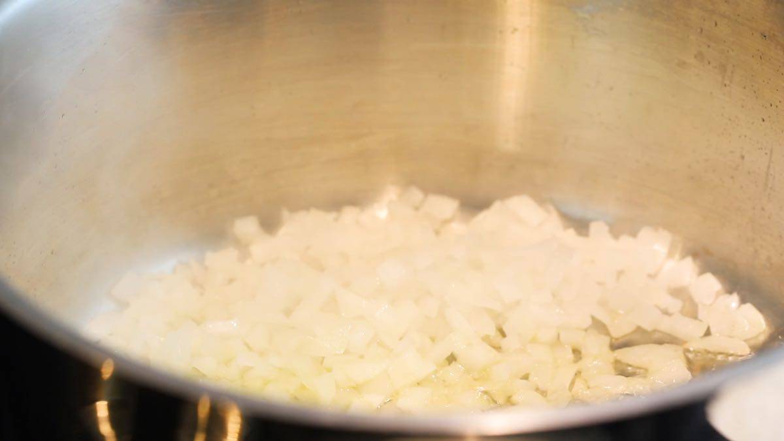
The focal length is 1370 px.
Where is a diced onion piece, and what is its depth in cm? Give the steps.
Location: (720, 345)
Edges: (683, 344), (750, 349)
Span in pixels = √((750 − 683)² + (349 − 344)²) = 67 px
Physical span ≈ 1.6 cm
Depth = focal length × physical span ÷ span in pixels = 1370 × 1.6 ÷ 67 = 32.7 cm
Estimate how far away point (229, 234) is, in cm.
36.1
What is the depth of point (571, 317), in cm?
32.9
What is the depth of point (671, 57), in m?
0.345
